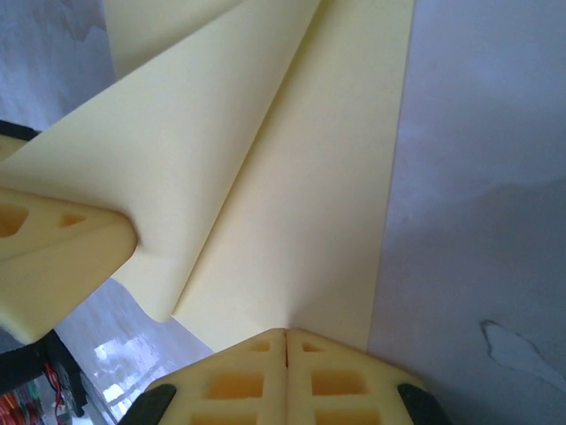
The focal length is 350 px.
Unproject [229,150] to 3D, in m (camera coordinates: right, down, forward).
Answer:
(-0.012, -0.015, 0.081)

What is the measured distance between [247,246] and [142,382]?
0.497 ft

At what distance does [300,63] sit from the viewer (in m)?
0.07

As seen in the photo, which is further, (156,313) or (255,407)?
(156,313)

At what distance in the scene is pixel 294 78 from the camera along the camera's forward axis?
0.228 ft

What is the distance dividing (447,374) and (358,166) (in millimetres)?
42

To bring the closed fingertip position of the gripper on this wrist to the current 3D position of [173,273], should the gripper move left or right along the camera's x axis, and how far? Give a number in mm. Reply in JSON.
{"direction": "left", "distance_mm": 36}

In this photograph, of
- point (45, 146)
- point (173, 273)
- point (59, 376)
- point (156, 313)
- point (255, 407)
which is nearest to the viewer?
point (255, 407)

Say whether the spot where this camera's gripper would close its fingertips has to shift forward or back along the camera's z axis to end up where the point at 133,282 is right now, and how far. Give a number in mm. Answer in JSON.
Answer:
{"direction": "forward", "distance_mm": 33}

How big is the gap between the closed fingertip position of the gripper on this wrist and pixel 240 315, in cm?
2.0

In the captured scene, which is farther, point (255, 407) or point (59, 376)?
point (59, 376)

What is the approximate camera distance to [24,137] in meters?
0.10

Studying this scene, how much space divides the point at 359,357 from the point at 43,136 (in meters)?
0.09

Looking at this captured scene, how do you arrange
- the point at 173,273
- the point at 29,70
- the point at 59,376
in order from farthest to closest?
the point at 59,376, the point at 29,70, the point at 173,273

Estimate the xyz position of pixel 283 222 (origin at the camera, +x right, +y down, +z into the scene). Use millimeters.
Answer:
(0, 2, 83)

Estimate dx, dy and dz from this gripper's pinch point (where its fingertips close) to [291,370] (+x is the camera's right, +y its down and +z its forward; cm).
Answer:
(0.1, -0.5, -2.4)

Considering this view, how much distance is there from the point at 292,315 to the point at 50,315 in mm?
64

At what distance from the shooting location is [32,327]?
0.09 metres

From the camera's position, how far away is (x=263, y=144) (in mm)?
80

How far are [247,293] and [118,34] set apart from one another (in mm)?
92

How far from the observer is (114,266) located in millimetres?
100

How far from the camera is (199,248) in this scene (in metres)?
0.11

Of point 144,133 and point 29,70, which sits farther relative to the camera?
point 29,70

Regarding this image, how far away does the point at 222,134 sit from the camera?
77 mm

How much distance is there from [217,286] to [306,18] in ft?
0.26

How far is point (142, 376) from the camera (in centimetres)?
19.5

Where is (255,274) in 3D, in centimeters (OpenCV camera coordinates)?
(-0.8, 1.6, 9.6)
